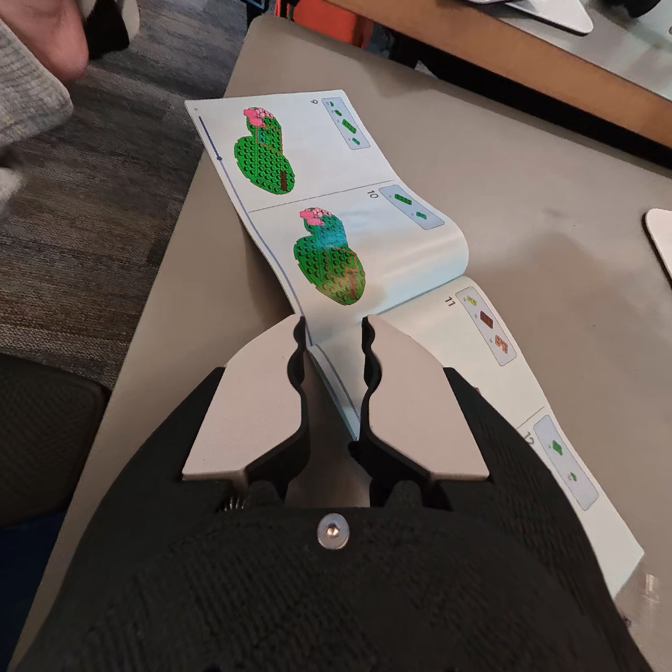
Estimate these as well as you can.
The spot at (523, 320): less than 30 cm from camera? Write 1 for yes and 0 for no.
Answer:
1
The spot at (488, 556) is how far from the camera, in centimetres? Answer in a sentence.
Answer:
In camera coordinates, the spot at (488, 556) has a depth of 4.7 cm.
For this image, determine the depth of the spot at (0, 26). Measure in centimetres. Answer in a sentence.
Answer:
The spot at (0, 26) lies at roughly 10.4 cm from the camera.
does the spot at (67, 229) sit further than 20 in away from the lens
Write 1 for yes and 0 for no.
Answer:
1
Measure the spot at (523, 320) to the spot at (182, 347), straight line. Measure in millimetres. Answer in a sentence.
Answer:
Taking depth into account, the spot at (523, 320) and the spot at (182, 347) are 223 mm apart.
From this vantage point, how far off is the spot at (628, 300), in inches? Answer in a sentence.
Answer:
The z-distance from the camera to the spot at (628, 300) is 9.4 in.
